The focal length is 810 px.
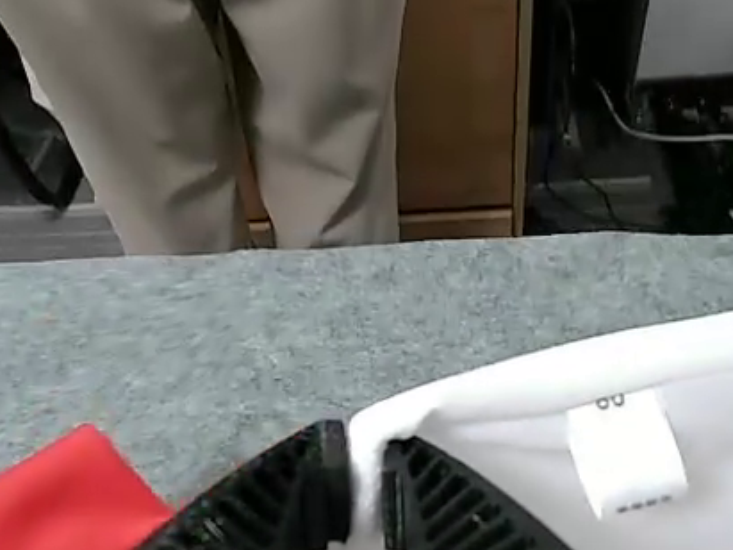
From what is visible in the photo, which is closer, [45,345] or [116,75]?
[45,345]

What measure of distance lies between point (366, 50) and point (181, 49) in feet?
0.421

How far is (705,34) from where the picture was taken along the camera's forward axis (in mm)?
1117

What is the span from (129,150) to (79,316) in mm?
235

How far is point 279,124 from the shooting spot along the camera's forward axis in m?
0.613

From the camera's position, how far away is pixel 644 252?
1.213ft

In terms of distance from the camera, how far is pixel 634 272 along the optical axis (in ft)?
1.189

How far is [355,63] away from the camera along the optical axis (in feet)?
1.887

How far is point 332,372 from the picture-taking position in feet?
1.155

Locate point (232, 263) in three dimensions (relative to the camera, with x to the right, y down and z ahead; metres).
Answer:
(-0.068, -0.006, 0.416)

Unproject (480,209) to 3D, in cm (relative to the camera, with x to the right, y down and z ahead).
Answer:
(13.4, -7.6, 95.3)

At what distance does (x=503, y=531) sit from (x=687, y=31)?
1.158 m

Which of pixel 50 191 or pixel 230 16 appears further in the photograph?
pixel 50 191

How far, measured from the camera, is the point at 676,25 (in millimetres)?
1111

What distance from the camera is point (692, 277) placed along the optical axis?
1.160 ft

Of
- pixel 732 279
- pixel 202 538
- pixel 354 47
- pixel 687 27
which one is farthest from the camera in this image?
pixel 687 27

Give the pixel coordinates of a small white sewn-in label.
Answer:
(623, 452)

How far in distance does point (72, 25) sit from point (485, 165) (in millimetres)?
490
